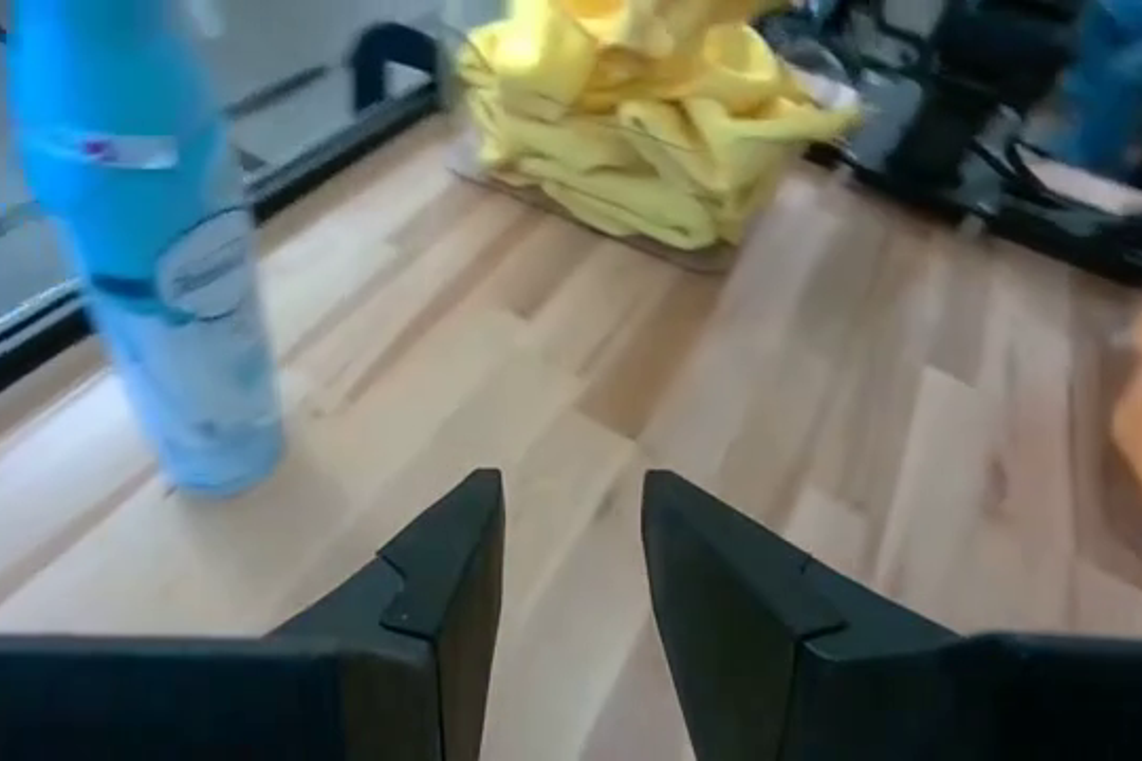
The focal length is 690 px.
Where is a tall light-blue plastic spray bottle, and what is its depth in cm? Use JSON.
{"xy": [121, 127], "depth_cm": 18.1}
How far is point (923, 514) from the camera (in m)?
0.361
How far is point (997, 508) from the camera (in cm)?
37.0
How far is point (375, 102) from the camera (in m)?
0.591
